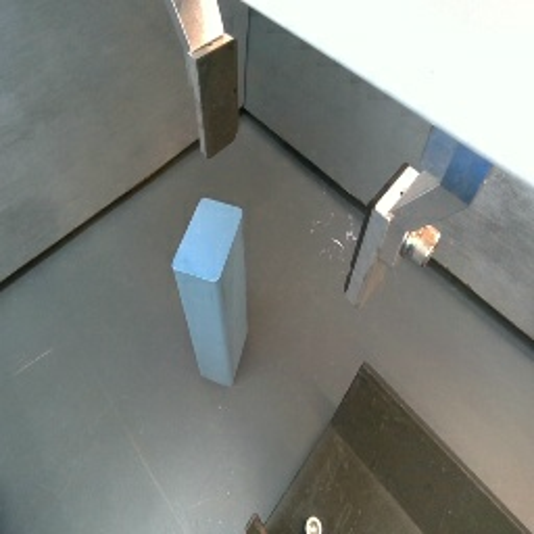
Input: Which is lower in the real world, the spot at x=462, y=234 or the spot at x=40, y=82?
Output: spot at x=462, y=234
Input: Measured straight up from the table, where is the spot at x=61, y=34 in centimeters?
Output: 9.6
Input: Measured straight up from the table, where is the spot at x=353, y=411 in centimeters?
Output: 2.0
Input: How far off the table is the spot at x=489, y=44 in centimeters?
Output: 20.2
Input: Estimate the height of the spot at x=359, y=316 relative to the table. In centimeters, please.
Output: 0.0
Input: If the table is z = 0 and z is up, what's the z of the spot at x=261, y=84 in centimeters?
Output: 2.6
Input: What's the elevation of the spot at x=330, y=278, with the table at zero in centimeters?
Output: 0.0
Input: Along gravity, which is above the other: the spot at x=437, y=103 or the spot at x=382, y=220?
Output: spot at x=437, y=103
